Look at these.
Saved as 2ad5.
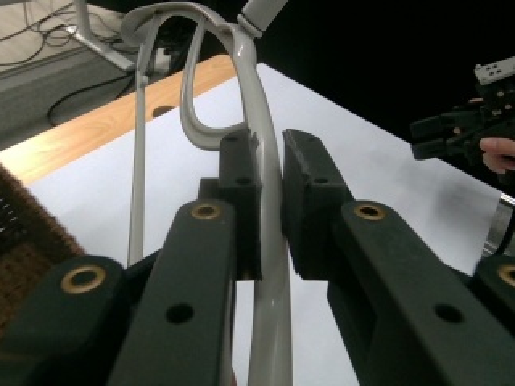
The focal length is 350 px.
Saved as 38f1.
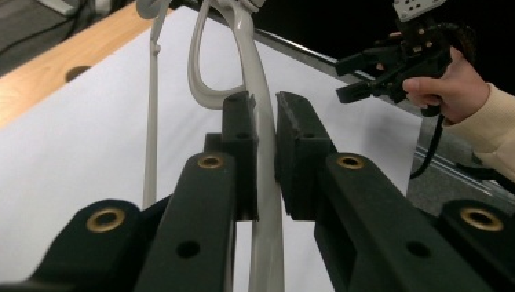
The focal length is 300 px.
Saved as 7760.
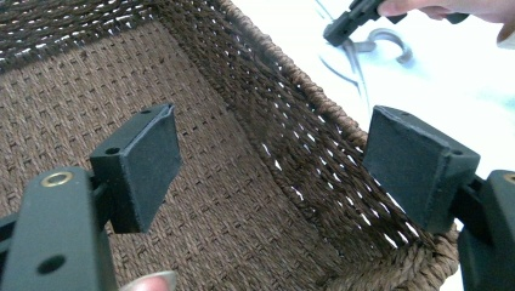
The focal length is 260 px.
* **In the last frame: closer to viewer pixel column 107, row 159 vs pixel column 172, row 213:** pixel column 107, row 159
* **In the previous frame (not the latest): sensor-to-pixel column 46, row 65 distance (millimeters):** 464
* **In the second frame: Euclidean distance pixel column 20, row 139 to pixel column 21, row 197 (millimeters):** 84
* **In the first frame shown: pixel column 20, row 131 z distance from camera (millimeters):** 1359
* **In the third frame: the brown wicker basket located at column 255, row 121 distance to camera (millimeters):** 240
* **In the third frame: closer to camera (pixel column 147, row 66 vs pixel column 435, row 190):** pixel column 435, row 190
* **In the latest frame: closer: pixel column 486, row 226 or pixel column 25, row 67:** pixel column 486, row 226
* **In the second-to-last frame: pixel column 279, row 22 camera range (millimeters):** 711
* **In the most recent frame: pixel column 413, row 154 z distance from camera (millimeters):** 85
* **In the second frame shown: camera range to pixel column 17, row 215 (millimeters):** 309
